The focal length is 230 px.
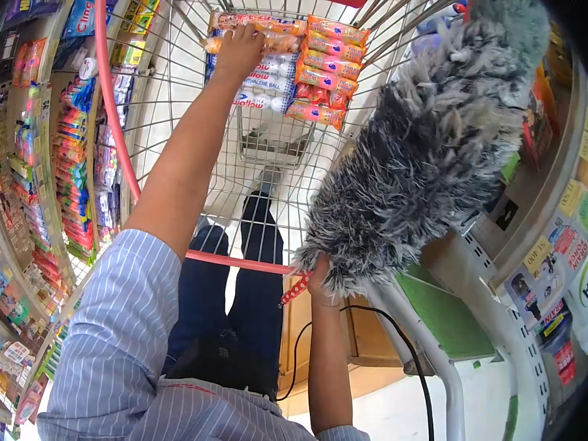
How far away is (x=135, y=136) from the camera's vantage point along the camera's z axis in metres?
0.78

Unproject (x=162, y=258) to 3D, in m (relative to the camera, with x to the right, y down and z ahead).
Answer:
(-0.104, 0.030, 0.156)

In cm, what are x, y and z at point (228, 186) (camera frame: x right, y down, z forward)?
(-27.0, -14.2, 91.0)

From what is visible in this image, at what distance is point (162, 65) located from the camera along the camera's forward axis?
2.247 ft

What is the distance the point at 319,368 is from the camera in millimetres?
296

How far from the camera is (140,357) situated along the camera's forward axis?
109 mm

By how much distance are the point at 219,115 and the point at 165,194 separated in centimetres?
14.2

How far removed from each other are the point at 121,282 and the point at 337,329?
29.4 centimetres

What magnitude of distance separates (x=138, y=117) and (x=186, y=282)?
0.78 metres

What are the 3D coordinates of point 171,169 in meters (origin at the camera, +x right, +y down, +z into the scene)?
(-0.112, -0.048, 0.183)

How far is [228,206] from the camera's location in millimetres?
846

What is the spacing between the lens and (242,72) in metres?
0.32

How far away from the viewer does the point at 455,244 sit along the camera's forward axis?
0.64m

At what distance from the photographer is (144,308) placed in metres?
0.13

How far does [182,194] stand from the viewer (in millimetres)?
187
